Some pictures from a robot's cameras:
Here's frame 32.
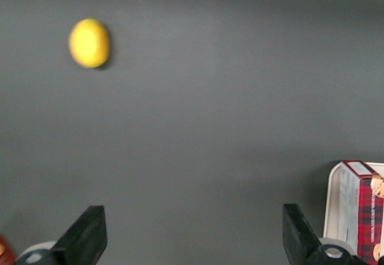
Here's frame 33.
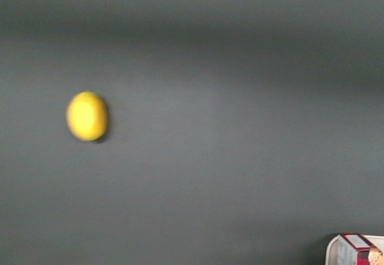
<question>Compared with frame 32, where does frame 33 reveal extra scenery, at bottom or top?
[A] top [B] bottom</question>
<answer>A</answer>
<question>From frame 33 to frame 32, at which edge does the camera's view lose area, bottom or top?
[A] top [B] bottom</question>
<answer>A</answer>
